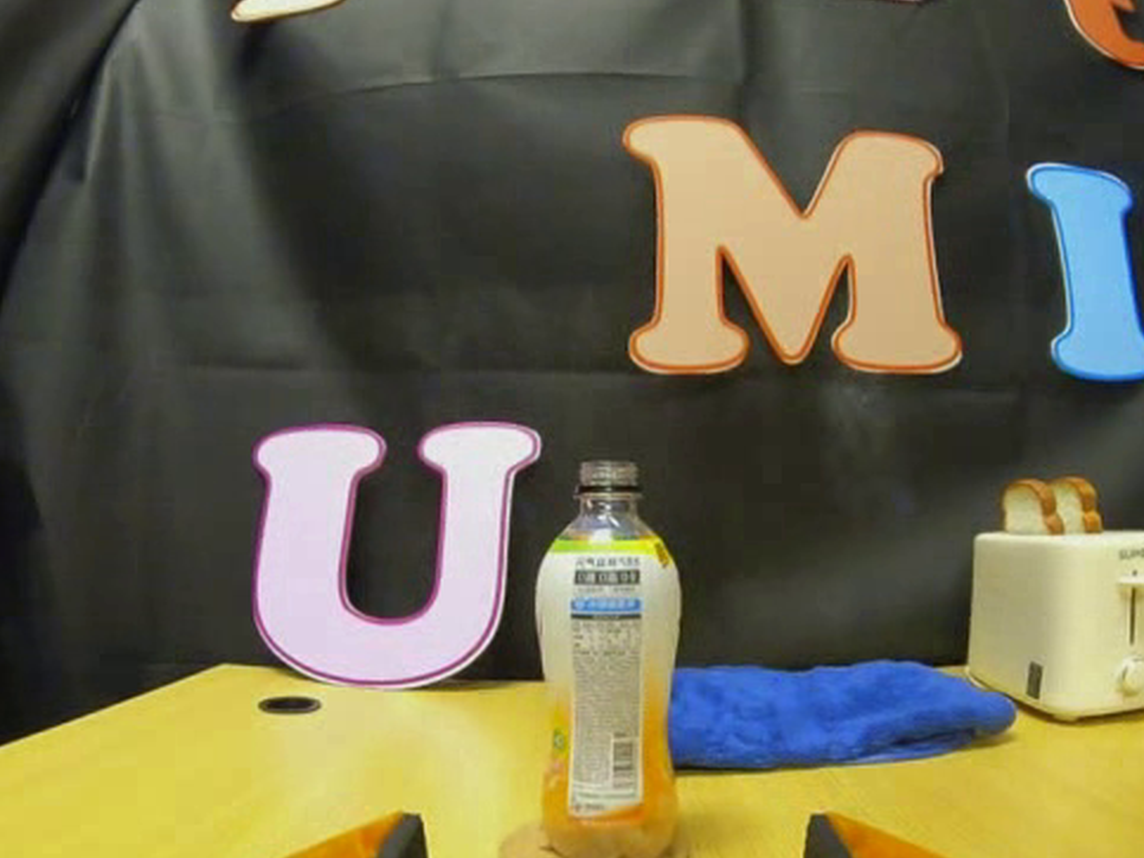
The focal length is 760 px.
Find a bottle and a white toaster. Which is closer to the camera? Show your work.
Bottle: pixel (602, 581), depth ≈ 28.4 cm
White toaster: pixel (1076, 593), depth ≈ 48.0 cm
Depths: 28.4 < 48.0
Closer: bottle
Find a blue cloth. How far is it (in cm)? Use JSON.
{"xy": [877, 712], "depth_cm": 49.0}
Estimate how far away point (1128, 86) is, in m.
0.791
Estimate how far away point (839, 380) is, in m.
0.765
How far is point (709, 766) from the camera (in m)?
0.450
